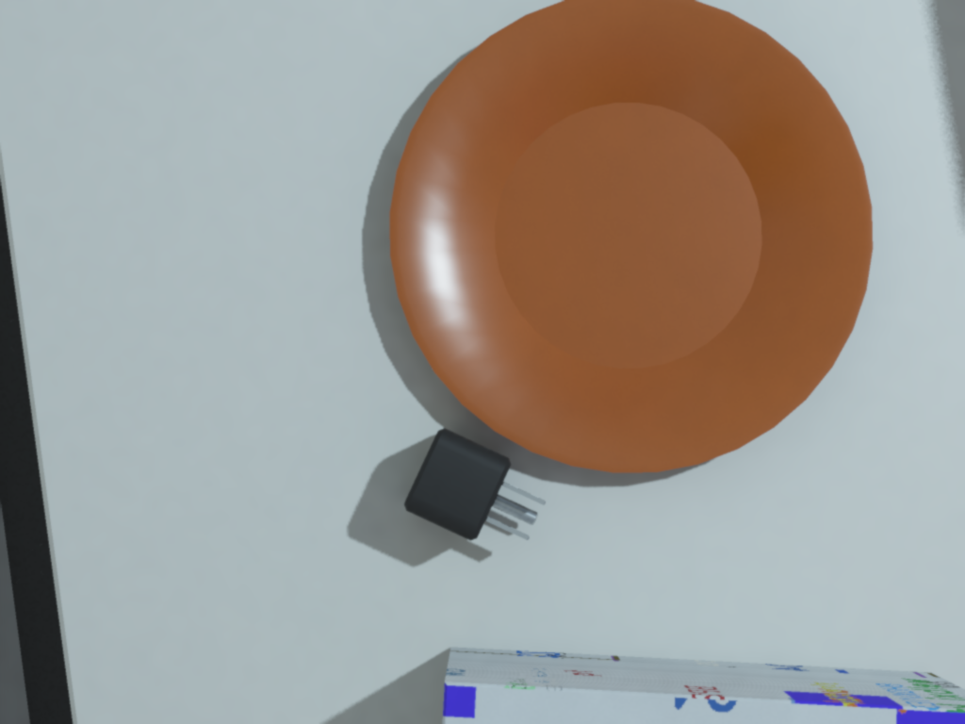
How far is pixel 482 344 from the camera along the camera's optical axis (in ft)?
2.037

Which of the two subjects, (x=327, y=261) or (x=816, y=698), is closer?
(x=816, y=698)

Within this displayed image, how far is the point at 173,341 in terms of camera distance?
0.633 m

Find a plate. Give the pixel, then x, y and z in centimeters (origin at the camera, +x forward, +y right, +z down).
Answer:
(630, 233), at (63.0, 5.1, -4.4)

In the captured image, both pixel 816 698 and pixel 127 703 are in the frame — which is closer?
pixel 816 698

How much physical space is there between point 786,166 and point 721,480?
0.110 m

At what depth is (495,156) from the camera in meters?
0.628

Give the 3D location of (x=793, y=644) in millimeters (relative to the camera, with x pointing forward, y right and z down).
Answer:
(627, 107, 97)

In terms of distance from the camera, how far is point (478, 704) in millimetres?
532

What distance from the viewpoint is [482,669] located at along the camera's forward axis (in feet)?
1.860

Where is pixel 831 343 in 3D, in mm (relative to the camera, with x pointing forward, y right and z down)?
(616, 117, -6)

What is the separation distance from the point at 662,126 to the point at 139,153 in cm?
18.1

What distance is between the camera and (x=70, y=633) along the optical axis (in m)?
0.628

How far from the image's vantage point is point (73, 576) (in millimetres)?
629

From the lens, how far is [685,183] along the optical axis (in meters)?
0.631

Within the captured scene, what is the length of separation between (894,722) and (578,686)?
9.2 cm

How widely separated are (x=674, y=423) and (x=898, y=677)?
4.39 inches

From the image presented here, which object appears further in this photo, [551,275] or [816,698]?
[551,275]
